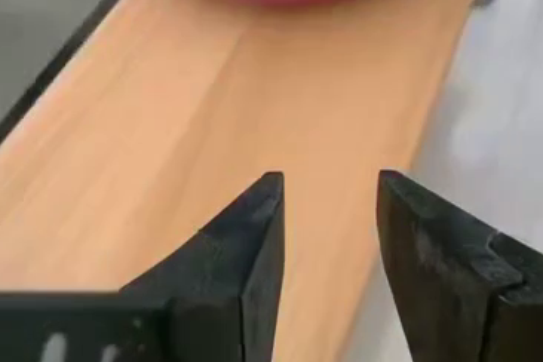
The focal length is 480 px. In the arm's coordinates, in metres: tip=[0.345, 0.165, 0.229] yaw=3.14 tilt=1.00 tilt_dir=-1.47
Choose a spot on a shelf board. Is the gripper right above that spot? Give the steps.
Shelf board: pixel (195, 100)
Spot straight below the gripper: (352, 305)
Gap right in the picture ≈ -0.071 m
Gap up in the picture ≈ 0.101 m
Picture right, in the arm's axes = (cos(yaw), sin(yaw)) = (cos(3.14), sin(3.14)) = (-1.000, 0.002)
Picture up, in the arm's axes = (-sin(yaw), cos(yaw)) = (-0.002, -1.000)
Move = gap right × picture right + gap up × picture up = -0.071 × (-1.000, 0.002) + 0.101 × (-0.002, -1.000) = (0.071, -0.101) m
New position = tip + move = (0.345, 0.165) + (0.071, -0.101) = (0.416, 0.064) m
Length of the move = √(0.071² + (-0.101)²) = 0.123 m
Lined up (within 0.02 m)? 0.123 ≥ 0.02, so no
